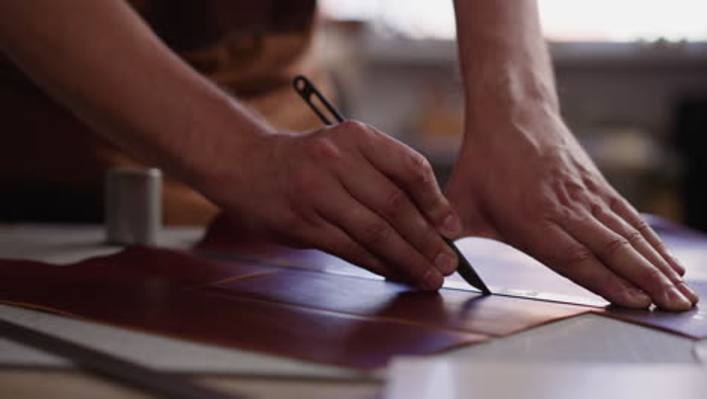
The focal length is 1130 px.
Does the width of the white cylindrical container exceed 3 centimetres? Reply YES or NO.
YES

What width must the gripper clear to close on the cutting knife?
1.0 centimetres

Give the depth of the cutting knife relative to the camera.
63.8 centimetres

